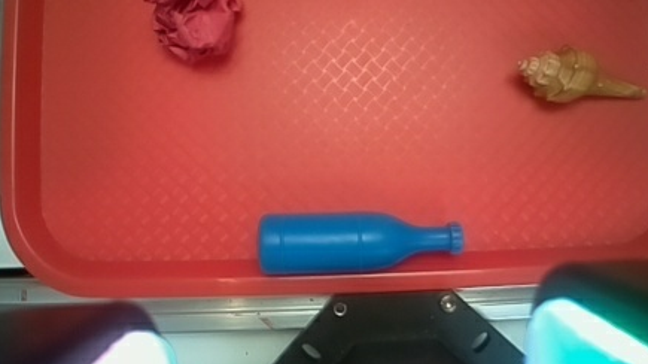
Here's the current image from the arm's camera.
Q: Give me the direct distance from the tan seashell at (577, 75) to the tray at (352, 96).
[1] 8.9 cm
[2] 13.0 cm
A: 2
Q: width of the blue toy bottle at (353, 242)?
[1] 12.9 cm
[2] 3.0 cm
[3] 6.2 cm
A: 2
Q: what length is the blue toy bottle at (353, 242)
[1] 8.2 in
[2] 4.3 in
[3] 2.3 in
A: 2
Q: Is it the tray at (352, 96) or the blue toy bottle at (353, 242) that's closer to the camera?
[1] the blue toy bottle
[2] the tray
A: 1
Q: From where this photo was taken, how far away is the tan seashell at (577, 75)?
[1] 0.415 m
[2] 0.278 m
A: 2
